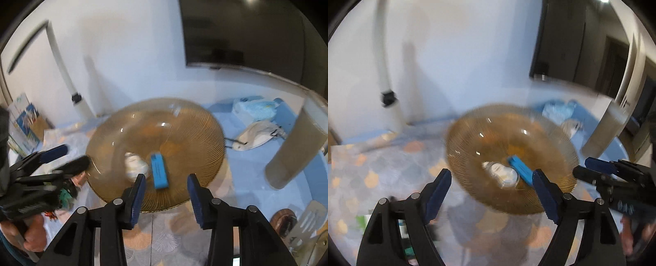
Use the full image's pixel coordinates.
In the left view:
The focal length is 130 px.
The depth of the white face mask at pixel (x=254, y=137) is 26 centimeters.
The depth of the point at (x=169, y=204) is 16 centimeters.
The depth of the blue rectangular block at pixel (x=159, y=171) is 24 centimeters.
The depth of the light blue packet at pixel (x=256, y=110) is 29 centimeters.
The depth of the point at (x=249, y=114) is 29 centimeters.
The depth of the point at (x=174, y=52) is 29 centimeters.
